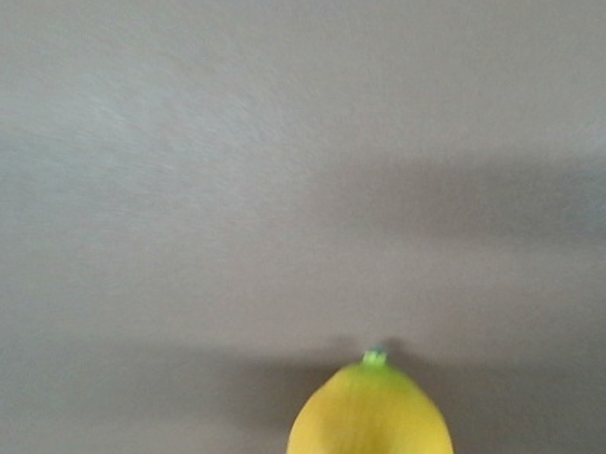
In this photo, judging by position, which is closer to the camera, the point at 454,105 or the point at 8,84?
the point at 454,105

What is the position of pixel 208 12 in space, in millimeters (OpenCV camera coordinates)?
(-35, -81, 226)

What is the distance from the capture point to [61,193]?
24.0 cm

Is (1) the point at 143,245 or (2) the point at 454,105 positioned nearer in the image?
(2) the point at 454,105

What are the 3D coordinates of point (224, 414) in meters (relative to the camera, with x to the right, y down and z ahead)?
(-0.033, 0.080, 0.240)

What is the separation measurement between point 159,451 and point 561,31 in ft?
0.769

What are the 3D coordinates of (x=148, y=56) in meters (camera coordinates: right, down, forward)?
(-0.059, -0.065, 0.231)

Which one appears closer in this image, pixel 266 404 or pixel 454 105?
pixel 454 105

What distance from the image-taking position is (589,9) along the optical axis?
208 mm

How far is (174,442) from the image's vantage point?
0.244 m

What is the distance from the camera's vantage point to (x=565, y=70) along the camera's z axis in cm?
21.0

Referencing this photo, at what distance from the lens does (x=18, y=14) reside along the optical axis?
0.236 meters

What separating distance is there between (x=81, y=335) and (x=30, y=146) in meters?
0.080

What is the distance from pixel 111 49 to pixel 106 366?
5.07 inches

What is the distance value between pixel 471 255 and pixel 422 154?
44 mm

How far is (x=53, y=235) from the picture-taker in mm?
243

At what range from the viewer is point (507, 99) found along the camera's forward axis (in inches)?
8.43

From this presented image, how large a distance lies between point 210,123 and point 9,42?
0.278ft

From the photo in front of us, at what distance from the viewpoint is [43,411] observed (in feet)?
0.823

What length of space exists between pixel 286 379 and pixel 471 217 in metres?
0.100

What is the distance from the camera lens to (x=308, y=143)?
22.5 centimetres
